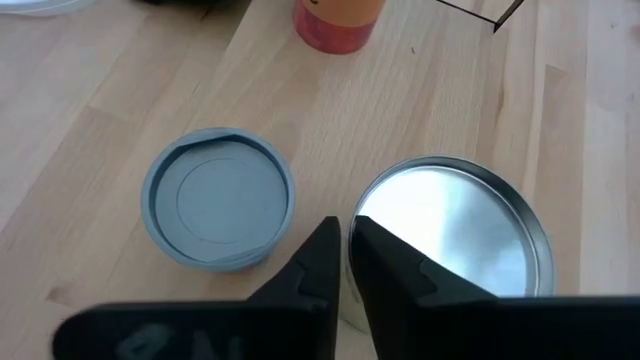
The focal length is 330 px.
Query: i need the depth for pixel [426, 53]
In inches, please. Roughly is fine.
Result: 10
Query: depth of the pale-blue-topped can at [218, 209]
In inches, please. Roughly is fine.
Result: 6
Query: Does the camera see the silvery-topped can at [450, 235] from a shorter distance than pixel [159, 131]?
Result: yes
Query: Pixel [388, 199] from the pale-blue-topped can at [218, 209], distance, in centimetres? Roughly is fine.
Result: 8
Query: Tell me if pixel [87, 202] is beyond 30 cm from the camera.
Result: no
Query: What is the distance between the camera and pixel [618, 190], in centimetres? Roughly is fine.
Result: 31
